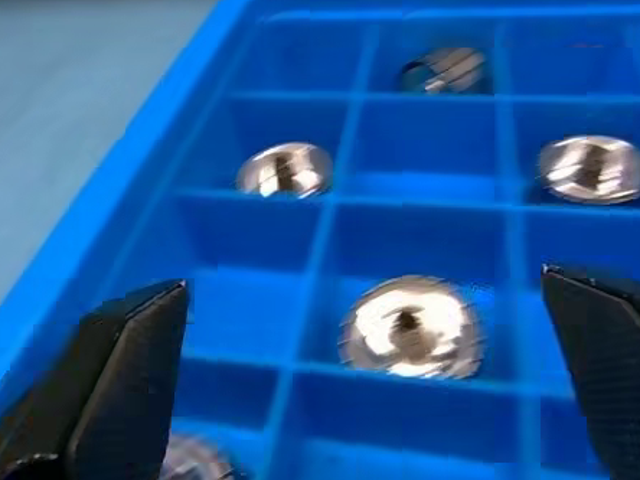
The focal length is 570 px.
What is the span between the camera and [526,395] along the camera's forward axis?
126 mm

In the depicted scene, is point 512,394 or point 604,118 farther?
point 604,118

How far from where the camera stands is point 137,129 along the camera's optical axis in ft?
0.581

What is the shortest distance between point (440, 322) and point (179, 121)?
0.342ft

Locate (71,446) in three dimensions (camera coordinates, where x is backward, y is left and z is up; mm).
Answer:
(-61, 27, -22)

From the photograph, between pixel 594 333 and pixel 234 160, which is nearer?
pixel 594 333

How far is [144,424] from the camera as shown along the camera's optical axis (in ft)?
0.258

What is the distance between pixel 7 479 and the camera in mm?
58

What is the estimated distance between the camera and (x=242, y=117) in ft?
0.718

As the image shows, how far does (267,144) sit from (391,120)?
0.050 meters

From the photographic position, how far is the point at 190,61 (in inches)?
8.02

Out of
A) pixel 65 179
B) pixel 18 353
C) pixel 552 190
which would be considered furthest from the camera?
pixel 65 179

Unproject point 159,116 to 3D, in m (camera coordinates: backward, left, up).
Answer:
(-0.181, 0.052, 0.040)

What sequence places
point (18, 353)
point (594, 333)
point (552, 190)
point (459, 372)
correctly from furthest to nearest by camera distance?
point (552, 190), point (459, 372), point (18, 353), point (594, 333)

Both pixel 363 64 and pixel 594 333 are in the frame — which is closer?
pixel 594 333

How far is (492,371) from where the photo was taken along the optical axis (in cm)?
16.5

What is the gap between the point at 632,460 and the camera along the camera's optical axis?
0.077 m

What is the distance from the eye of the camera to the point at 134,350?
0.077m

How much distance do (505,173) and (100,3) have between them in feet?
1.209

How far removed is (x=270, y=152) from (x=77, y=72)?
21.3cm

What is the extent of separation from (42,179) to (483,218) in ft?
0.718

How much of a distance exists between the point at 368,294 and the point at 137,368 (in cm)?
10.5

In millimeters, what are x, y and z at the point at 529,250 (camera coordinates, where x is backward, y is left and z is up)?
(-173, -64, -3)
